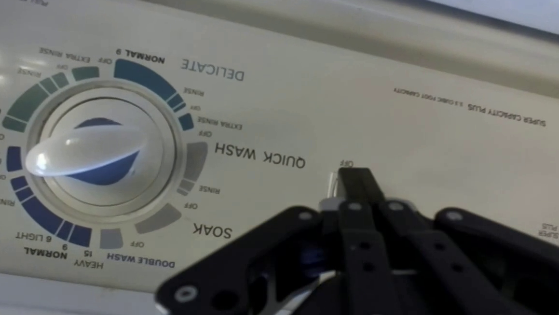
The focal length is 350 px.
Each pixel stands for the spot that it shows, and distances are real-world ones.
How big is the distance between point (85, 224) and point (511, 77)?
10.50 inches

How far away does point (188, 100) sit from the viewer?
0.182 metres

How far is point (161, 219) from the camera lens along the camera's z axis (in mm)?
179

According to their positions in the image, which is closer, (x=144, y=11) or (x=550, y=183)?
(x=144, y=11)

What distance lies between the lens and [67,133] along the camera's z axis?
0.146 m

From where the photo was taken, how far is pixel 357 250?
95 millimetres

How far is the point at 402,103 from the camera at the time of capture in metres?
0.199

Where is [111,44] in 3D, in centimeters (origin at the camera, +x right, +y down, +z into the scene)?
(-8.4, -5.7, 17.9)

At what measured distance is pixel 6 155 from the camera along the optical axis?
0.170m

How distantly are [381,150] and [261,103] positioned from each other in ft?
0.233

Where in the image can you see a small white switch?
(333, 185)

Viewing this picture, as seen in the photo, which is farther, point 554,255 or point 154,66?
point 154,66

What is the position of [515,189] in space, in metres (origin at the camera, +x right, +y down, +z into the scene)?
(0.138, 0.018, 0.203)

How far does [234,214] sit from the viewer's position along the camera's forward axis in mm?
183

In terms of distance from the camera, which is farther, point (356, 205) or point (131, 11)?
point (131, 11)

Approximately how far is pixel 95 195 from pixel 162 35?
8.7 cm

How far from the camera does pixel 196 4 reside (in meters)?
0.207

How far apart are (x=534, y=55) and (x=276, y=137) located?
17.6 cm
